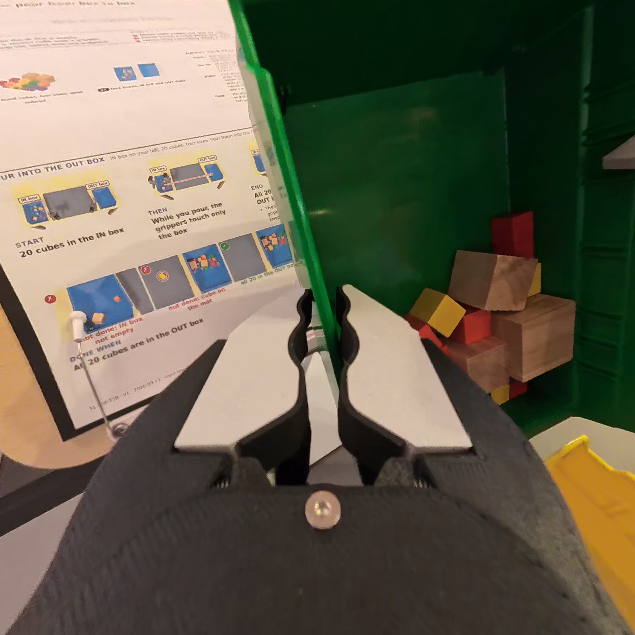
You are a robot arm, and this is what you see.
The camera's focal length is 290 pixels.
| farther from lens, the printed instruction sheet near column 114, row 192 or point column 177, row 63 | point column 177, row 63 |
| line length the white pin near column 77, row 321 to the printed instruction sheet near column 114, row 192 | 0.105 m |
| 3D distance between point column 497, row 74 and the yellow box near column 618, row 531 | 0.381 m |
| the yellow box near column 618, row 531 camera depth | 0.242 m |
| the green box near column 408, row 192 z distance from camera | 0.196 m |
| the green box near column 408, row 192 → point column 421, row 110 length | 0.052 m |
